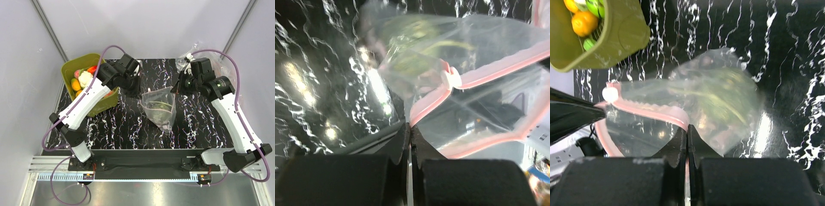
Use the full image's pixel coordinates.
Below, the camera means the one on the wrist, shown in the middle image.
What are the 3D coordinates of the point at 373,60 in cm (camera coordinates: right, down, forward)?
(-9.1, -10.2, 38.9)

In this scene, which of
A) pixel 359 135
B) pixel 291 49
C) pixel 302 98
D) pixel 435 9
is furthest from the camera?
pixel 359 135

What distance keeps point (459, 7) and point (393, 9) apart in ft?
0.583

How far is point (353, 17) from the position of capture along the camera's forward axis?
1.125 ft

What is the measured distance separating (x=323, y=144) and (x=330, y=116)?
76 mm

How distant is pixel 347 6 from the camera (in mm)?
332

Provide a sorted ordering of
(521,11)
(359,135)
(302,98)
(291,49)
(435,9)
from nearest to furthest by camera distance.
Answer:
(291,49), (302,98), (435,9), (359,135), (521,11)

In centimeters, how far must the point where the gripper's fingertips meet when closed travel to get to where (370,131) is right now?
32.6

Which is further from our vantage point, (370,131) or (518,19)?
(518,19)

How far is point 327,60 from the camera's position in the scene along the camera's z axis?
351 millimetres

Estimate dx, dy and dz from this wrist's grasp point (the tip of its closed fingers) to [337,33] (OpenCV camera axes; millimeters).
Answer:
(-153, -166, 192)

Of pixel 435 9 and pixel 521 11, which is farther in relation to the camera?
pixel 521 11

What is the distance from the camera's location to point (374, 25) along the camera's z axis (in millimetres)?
364

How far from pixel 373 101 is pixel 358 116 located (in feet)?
0.177

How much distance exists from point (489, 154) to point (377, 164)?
2.660 ft

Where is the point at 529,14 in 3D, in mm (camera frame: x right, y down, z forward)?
(371, -286, 528)

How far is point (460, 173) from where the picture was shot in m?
0.032

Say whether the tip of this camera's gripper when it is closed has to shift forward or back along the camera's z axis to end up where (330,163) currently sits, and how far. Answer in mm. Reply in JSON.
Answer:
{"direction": "back", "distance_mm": 116}

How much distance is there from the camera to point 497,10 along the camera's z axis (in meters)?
0.474

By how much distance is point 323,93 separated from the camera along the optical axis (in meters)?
0.371

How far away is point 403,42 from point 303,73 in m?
0.226

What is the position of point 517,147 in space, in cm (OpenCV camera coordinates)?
(51.6, 21.0, 82.0)

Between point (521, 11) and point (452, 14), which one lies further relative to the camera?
point (521, 11)

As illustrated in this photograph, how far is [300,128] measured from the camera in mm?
378

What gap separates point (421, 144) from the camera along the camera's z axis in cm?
9.3

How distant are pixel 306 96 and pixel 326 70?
72 mm

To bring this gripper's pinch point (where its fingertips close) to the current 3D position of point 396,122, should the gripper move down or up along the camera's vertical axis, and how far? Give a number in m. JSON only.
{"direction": "down", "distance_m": 0.030}
